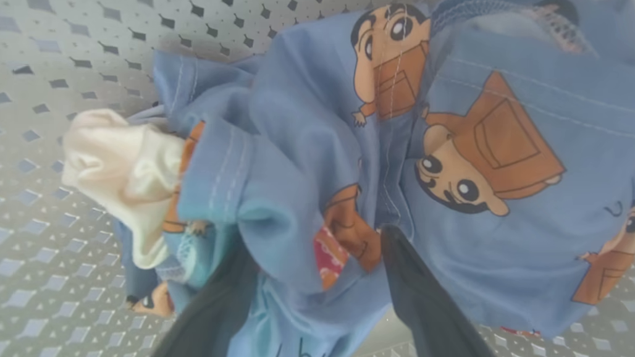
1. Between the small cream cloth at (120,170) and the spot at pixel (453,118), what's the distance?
12.1 cm
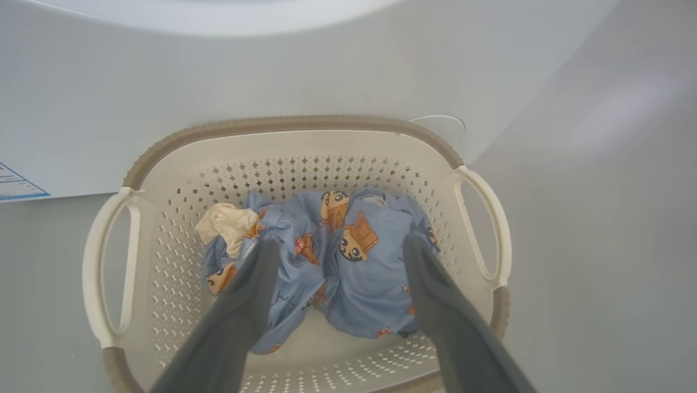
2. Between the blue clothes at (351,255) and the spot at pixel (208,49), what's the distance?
21.2 cm
